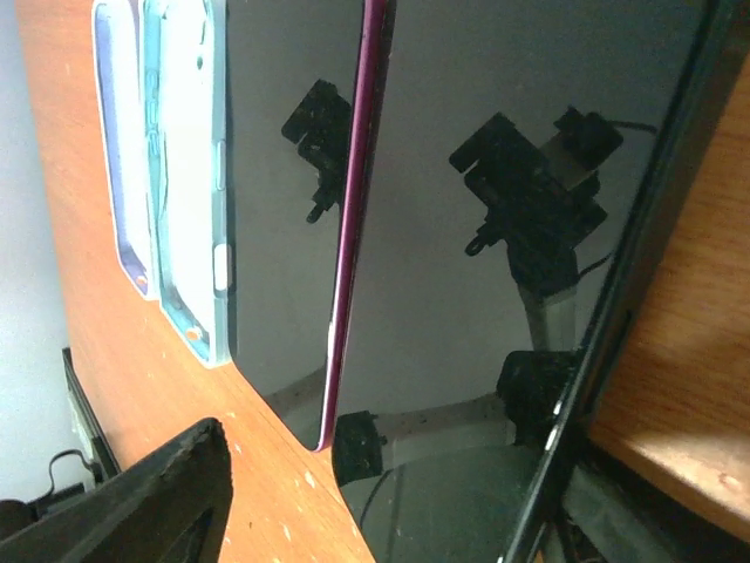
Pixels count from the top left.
Q: Give me the in-plane correction for aiming the gripper at the phone case near [181, 32].
A: 8.1 cm left, then 7.6 cm up
Q: Range to the phone case near [181, 32]?
A: approx. 18.3 cm
